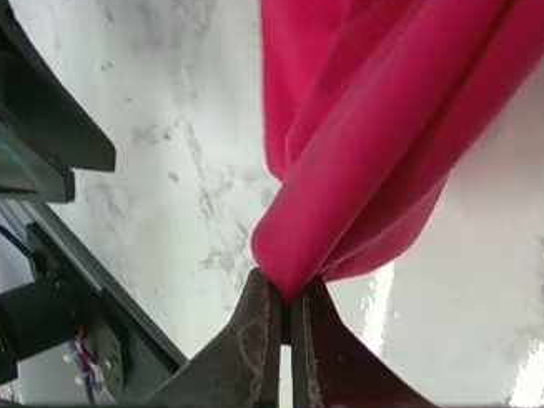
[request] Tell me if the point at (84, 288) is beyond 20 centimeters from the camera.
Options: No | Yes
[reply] Yes
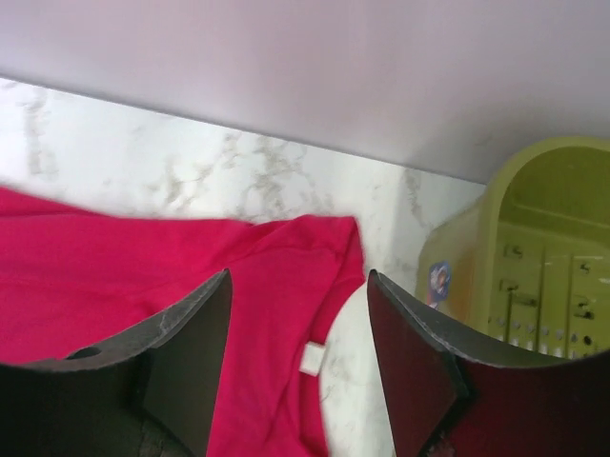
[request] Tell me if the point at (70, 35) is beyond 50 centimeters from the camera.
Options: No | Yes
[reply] No
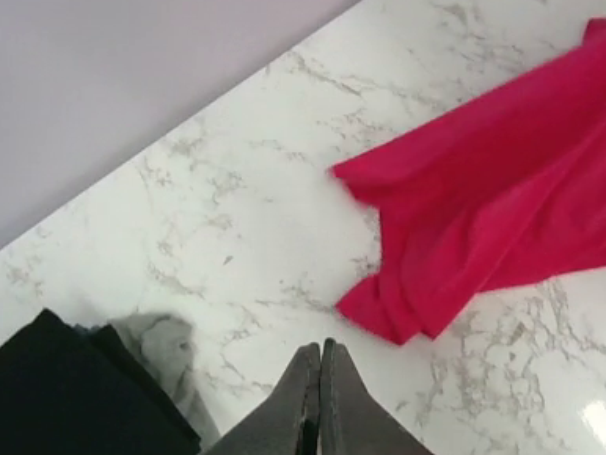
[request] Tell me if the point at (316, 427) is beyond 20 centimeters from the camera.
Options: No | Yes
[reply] No
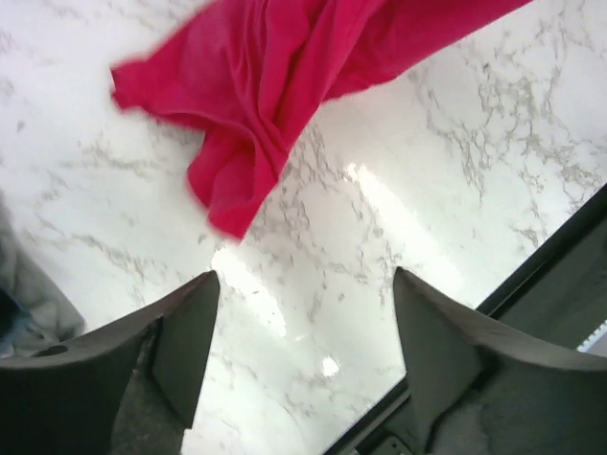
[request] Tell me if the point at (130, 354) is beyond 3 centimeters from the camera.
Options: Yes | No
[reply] Yes
